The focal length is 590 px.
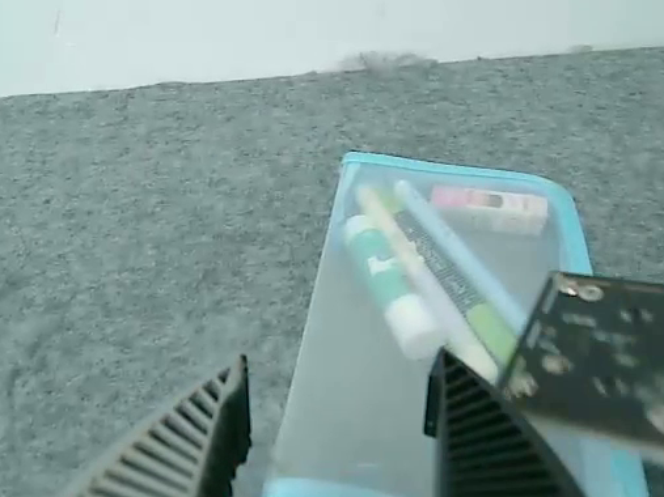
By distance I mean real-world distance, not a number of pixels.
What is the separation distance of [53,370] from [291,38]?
26.2 centimetres

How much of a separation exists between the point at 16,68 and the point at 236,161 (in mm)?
189

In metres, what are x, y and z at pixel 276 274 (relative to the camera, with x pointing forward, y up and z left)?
(0.276, -0.012, 0.026)

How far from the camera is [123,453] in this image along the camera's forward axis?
92 mm

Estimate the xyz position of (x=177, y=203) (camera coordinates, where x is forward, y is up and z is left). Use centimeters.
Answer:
(31.2, 2.4, 8.2)

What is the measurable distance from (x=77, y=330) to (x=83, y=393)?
0.108 feet

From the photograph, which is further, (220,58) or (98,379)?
(220,58)

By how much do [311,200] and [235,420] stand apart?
0.21 metres

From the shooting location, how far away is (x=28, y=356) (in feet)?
0.82

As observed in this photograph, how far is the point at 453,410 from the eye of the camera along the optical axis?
10.3 centimetres

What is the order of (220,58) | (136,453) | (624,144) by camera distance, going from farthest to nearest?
1. (220,58)
2. (624,144)
3. (136,453)

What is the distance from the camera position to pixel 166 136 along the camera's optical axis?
0.35 m

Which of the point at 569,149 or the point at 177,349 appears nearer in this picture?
the point at 177,349

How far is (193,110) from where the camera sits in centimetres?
37.0

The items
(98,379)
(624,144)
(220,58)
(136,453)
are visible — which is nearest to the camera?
(136,453)

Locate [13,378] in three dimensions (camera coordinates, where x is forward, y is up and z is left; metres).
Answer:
(0.243, -0.055, 0.134)

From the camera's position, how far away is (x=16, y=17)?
383 millimetres

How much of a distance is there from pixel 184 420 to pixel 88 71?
370 millimetres

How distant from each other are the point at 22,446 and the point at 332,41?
0.999 feet

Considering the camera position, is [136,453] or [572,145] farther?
[572,145]

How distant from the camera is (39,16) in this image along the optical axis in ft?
1.26

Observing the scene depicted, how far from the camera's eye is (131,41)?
0.40 metres

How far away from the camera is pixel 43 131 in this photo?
0.36 metres
